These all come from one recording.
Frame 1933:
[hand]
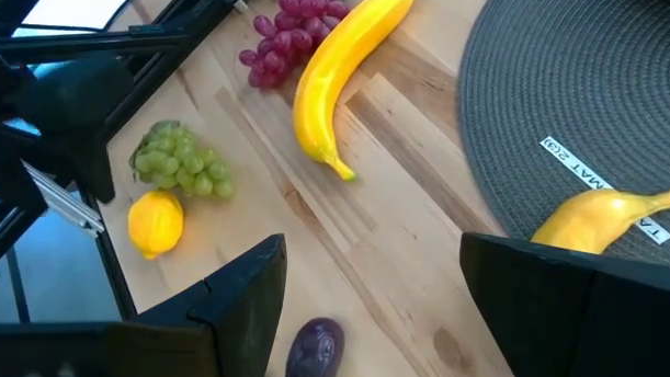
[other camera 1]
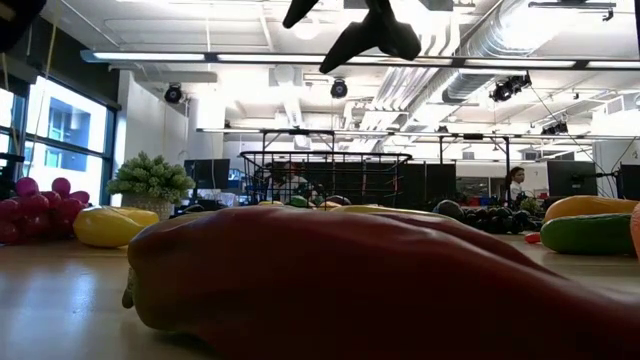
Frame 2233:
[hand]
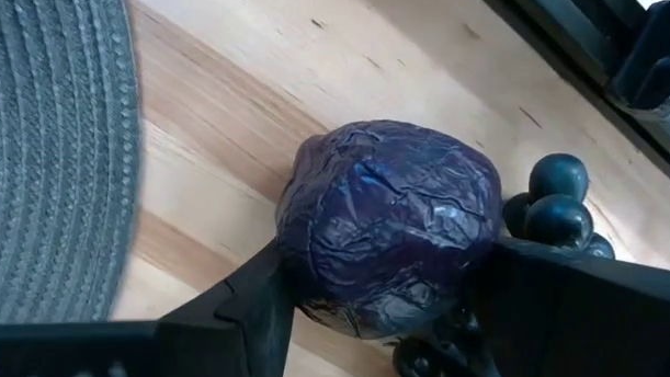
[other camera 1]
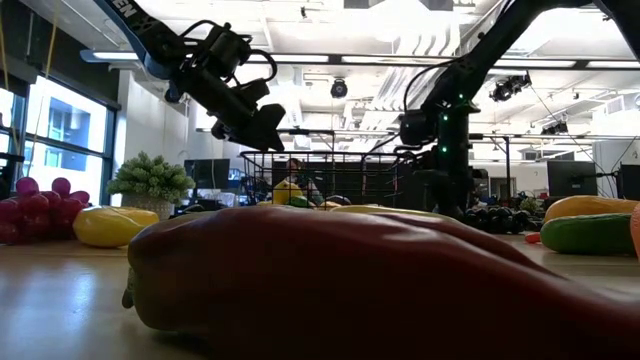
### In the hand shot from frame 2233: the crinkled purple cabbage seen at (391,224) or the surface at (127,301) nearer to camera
the crinkled purple cabbage seen at (391,224)

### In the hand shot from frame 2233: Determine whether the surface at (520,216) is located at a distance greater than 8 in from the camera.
no

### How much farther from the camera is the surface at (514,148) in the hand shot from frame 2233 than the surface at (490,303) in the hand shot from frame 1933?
1.6 in

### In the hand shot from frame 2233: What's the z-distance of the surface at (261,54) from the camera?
about 4.5 in

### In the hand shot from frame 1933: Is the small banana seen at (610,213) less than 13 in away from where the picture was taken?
yes

